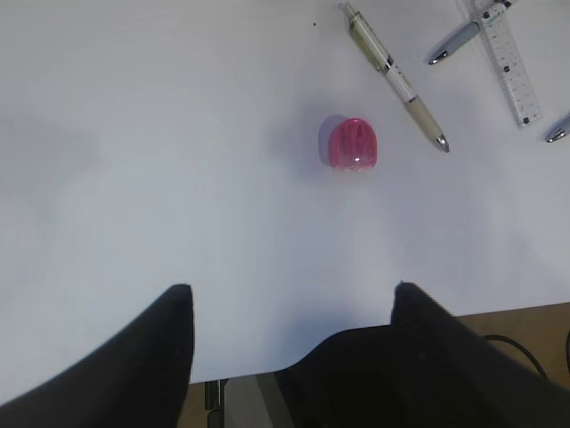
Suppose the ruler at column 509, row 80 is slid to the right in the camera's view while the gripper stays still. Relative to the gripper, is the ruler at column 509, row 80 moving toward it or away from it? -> away from it
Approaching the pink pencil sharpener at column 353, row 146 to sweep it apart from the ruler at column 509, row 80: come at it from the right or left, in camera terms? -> right
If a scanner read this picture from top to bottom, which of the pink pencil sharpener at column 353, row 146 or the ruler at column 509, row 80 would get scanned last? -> the pink pencil sharpener
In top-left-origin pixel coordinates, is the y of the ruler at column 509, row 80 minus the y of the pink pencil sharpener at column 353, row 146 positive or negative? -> negative
